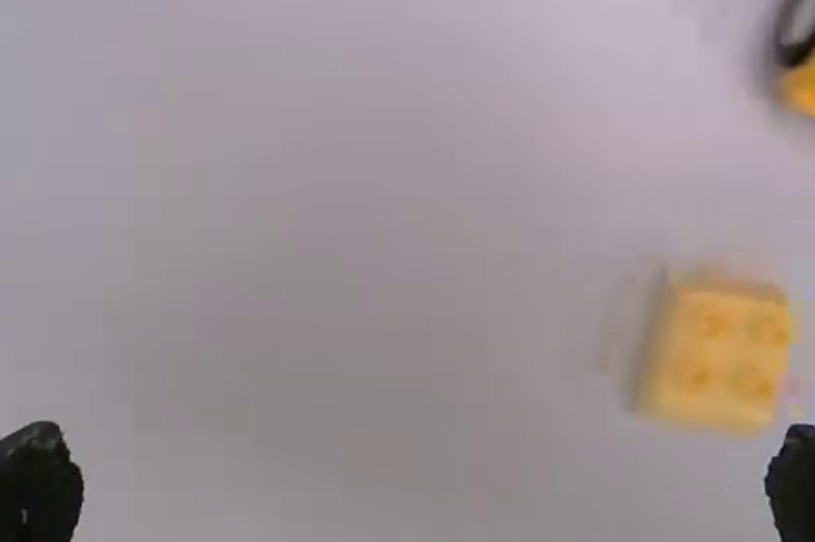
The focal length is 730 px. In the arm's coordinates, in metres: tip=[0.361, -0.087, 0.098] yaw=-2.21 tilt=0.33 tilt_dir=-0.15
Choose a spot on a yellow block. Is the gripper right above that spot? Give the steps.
Yellow block: at (715, 353)
Where the gripper would land: (486, 244)
Gap right in the image ≈ 0.065 m
Gap up in the image ≈ -0.026 m
Image right, in the arm's axes = (cos(yaw), sin(yaw)) = (cos(-2.21), sin(-2.21)) = (-0.597, -0.803)
Image up, in the arm's axes = (-sin(yaw), cos(yaw)) = (0.803, -0.597)
Move = gap right × image right + gap up × image up = 0.065 × (-0.597, -0.803) + (-0.026) × (0.803, -0.597) = (-0.060, -0.037) m
Target = tip + move = (0.361, -0.087) + (-0.060, -0.037) = (0.301, -0.124) m
Distance to move = √((-0.060)² + (-0.037)²) = 0.070 m
Lined up (within 0.02 m)? 0.070 ≥ 0.02, so no
